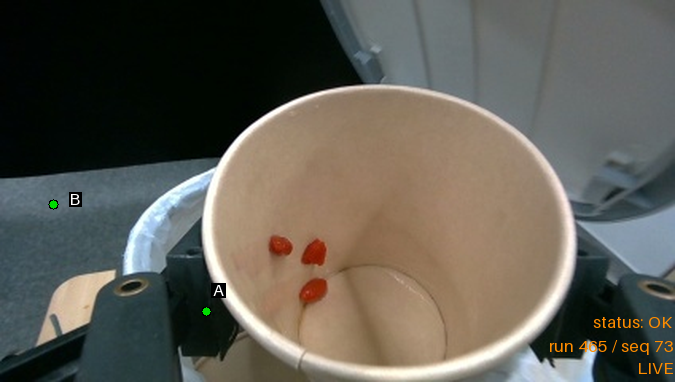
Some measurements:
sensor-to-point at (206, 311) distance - 7.5 centimeters
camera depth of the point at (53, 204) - 142.7 centimeters
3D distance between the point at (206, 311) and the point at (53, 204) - 177.5 centimeters
